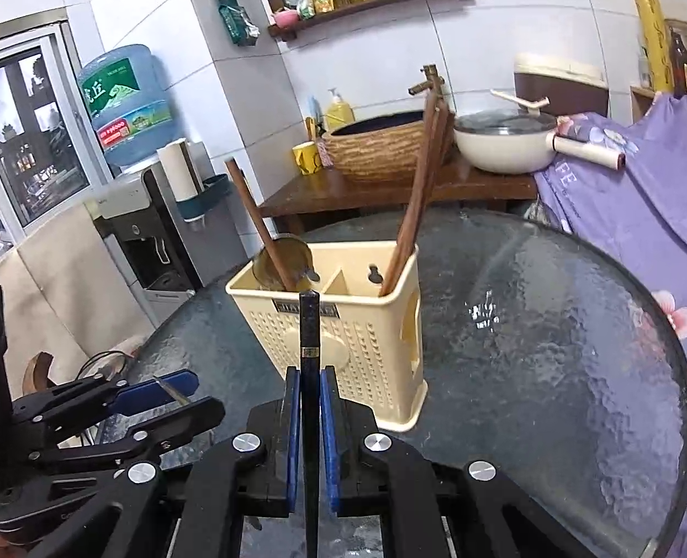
Input: Of the black chopstick at <310, 429> and the surface at <147, 215>, is the latter farther from the camera?
Output: yep
Input: Of the surface at <530, 474> and the surface at <216, 179>, is the latter farther from the camera?
Output: yep
Input: Of the surface at <291, 160> and the surface at <44, 412>, is the latter farther from the camera?
Output: nope
Input: Of the surface at <585, 413> and the surface at <75, 118>, is the latter farther from the camera?
Output: yep
Input: what's the real distance the surface at <216, 179> to the black chopstick at <310, 429>
I need it in centimeters. Just the number.
Output: 102.0
